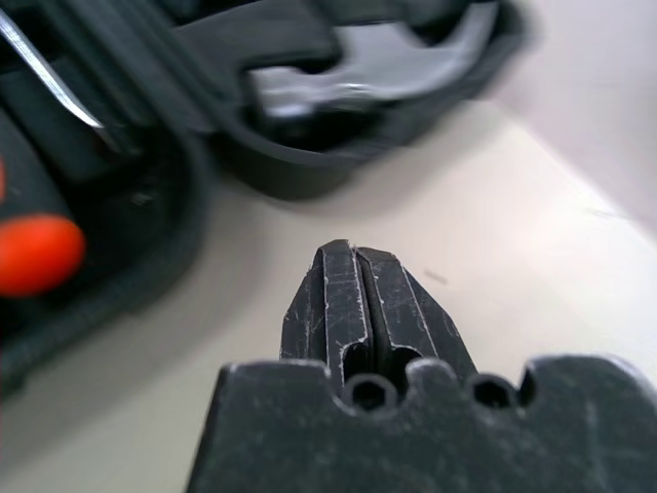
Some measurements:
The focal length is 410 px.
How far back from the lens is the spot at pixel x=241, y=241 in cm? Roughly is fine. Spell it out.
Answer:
twelve centimetres
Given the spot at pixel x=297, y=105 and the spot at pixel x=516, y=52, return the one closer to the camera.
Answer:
the spot at pixel x=297, y=105
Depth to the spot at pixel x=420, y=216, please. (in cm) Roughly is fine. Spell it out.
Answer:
fourteen centimetres
